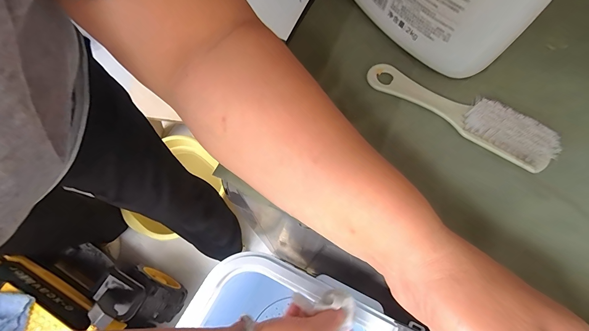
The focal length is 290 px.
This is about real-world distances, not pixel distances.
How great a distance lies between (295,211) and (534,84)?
0.261 meters

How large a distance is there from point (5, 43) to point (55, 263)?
950 mm

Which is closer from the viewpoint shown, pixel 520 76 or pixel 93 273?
pixel 520 76

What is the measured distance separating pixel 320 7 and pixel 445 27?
12.4cm

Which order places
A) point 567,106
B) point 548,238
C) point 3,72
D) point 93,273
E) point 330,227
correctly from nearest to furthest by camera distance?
1. point 3,72
2. point 330,227
3. point 548,238
4. point 567,106
5. point 93,273

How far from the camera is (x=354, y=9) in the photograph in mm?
294

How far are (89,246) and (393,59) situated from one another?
38.86 inches

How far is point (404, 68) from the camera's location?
27.0 centimetres

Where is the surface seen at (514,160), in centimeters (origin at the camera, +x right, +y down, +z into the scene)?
(18.1, -0.4, 23.9)

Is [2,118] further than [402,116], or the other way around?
[402,116]

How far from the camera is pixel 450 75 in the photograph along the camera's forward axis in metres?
0.263

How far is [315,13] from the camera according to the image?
0.288 m

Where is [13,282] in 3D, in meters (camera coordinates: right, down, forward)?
(-0.655, 0.273, 0.676)

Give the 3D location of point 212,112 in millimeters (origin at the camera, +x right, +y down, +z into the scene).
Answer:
(-53, -34, 188)

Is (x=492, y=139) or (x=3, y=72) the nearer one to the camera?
(x=3, y=72)

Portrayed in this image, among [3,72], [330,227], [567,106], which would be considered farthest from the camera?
[567,106]

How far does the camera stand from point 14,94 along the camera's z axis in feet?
0.441

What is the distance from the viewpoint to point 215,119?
0.188 metres

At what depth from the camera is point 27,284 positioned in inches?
27.16

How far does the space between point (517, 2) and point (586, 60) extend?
0.507 ft

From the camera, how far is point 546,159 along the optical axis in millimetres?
230

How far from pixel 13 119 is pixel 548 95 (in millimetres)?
393

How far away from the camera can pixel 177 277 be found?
0.919 metres
